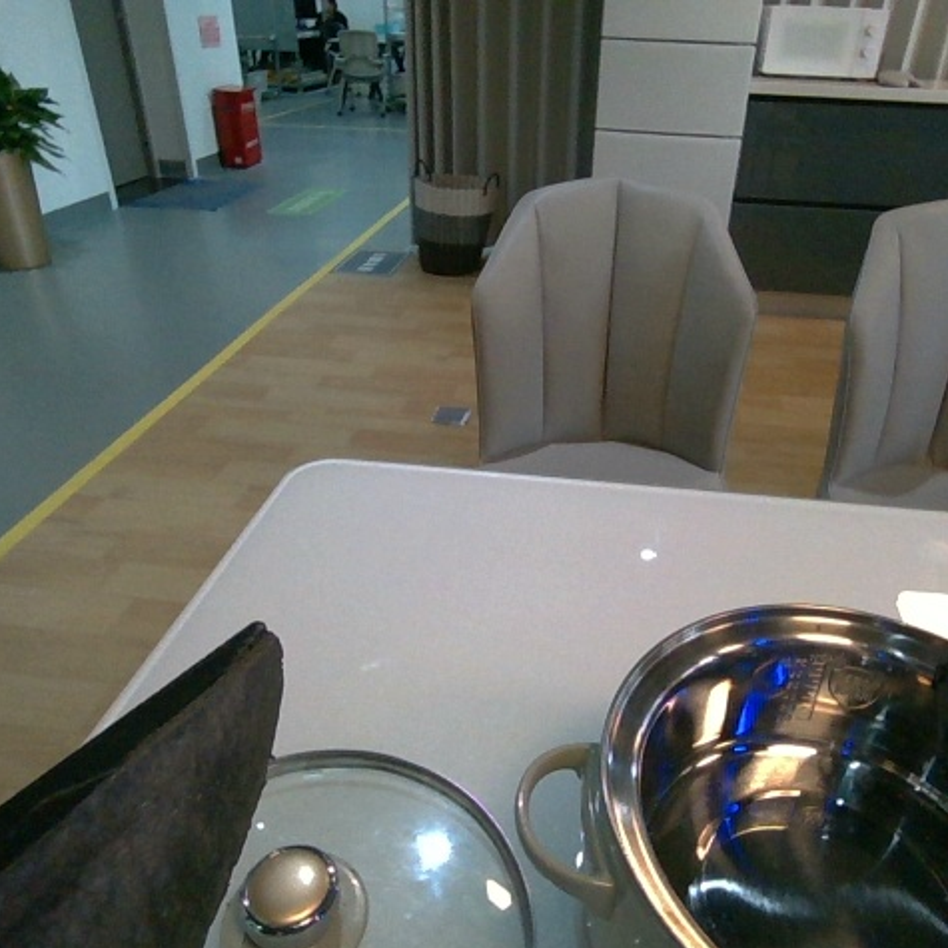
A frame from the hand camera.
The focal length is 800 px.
### Project the fingertip-to-lid at 426,883 vector onto the approach axis: how long is it?
196 mm ahead.

### Across and up/down, how far is the lid at 426,883 from where the TCP is pointing?
Shift it 68 mm to the left and 343 mm down.

